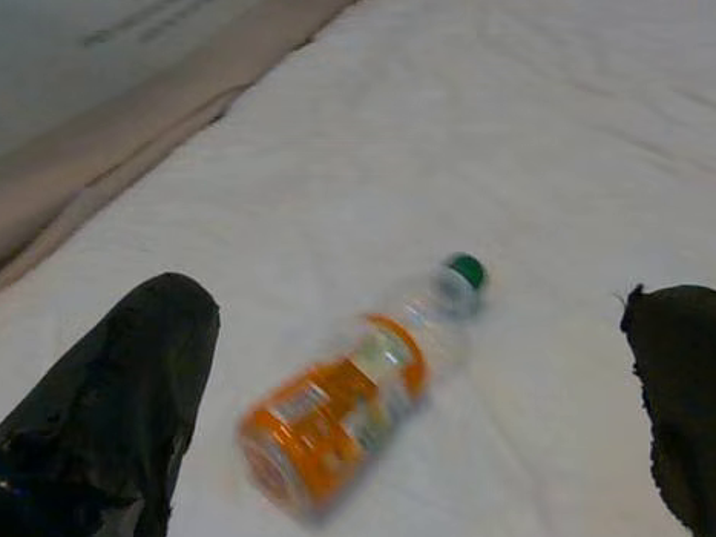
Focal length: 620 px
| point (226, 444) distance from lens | 35 centimeters |
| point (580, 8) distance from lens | 87 centimeters |
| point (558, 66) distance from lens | 72 centimeters |
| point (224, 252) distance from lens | 50 centimeters |
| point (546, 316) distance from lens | 40 centimeters |
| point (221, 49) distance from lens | 78 centimeters |
